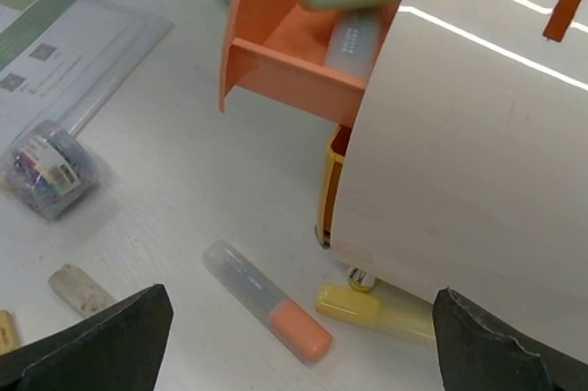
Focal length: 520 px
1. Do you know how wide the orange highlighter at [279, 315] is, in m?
About 0.03 metres.
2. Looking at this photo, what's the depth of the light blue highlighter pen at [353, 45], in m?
About 0.24 metres.
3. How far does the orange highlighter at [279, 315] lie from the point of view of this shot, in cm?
About 36 centimetres.
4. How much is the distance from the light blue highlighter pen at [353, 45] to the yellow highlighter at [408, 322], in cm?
About 20 centimetres.
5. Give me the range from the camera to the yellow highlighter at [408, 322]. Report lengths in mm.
About 368 millimetres.
